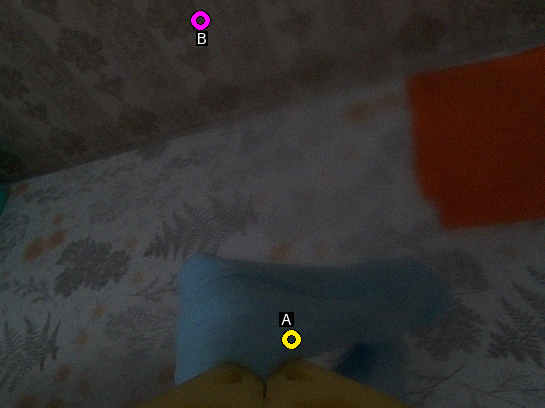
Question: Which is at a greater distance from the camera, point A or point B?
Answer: point B

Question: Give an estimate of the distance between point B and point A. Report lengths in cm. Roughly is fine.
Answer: 52cm

